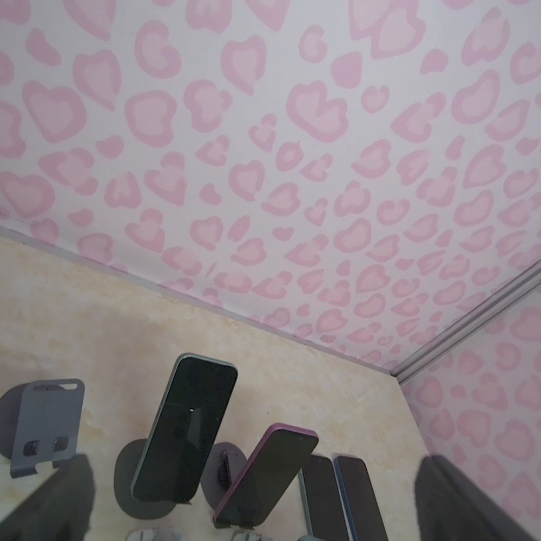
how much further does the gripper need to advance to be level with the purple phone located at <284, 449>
22.1 centimetres
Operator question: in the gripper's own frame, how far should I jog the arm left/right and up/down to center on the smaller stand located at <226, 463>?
Left by 3.3 centimetres, down by 35.2 centimetres
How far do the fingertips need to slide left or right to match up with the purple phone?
Right by 3.8 centimetres
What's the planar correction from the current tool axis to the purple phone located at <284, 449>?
Right by 3.8 centimetres, down by 26.9 centimetres
